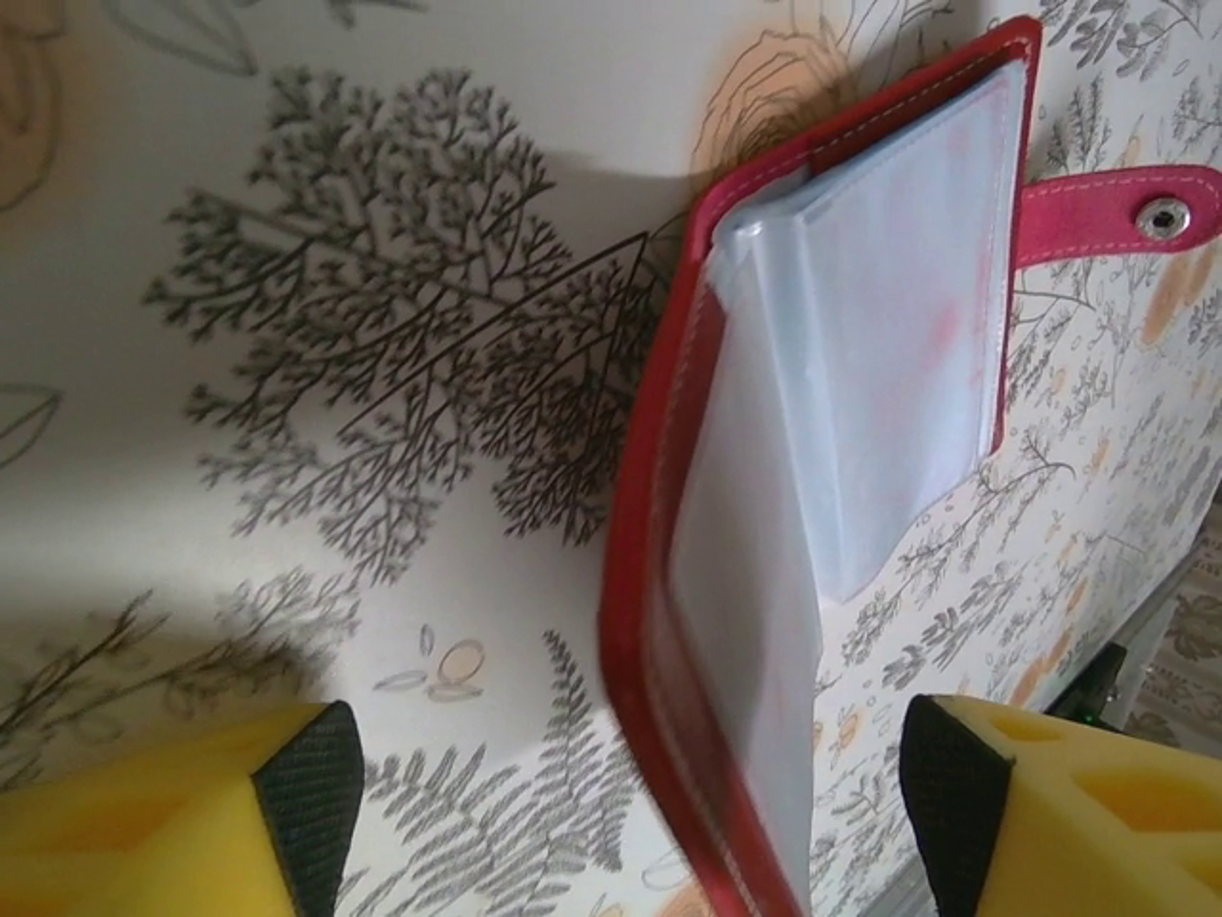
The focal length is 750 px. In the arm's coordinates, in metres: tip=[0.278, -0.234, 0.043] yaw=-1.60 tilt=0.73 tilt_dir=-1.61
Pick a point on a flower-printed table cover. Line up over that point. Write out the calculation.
Flower-printed table cover: at (337, 253)
Spot straight below the gripper: (502, 623)
Gap right in the image ≈ -0.016 m
Gap up in the image ≈ 0.059 m
Image right, in the arm's axes = (cos(yaw), sin(yaw)) = (cos(-1.60), sin(-1.60)) = (-0.029, -1.000)
Image up, in the arm's axes = (-sin(yaw), cos(yaw)) = (1.000, -0.029)
Move = gap right * image right + gap up * image up = -0.016 * (-0.029, -1.000) + 0.059 * (1.000, -0.029) = (0.059, 0.014) m
Target = tip + move = (0.278, -0.234) + (0.059, 0.014) = (0.337, -0.220) m
Length of the move = sqrt(0.059^2 + 0.014^2) = 0.061 m
Lined up already (within 0.02 m)? 0.061 >= 0.02, so no
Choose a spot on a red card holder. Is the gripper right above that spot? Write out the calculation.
Red card holder: at (1121, 211)
Spot straight below the gripper: (502, 623)
Gap right in the image ≈ 0.141 m
Gap up in the image ≈ 0.049 m
Image right, in the arm's axes = (cos(yaw), sin(yaw)) = (cos(-1.60), sin(-1.60)) = (-0.029, -1.000)
Image up, in the arm's axes = (-sin(yaw), cos(yaw)) = (1.000, -0.029)
Move = gap right * image right + gap up * image up = 0.141 * (-0.029, -1.000) + 0.049 * (1.000, -0.029) = (0.045, -0.142) m
Target = tip + move = (0.278, -0.234) + (0.045, -0.142) = (0.323, -0.376) m
Length of the move = sqrt(0.045^2 + (-0.142)^2) = 0.149 m
Lined up (within 0.02 m)? 0.149 >= 0.02, so no
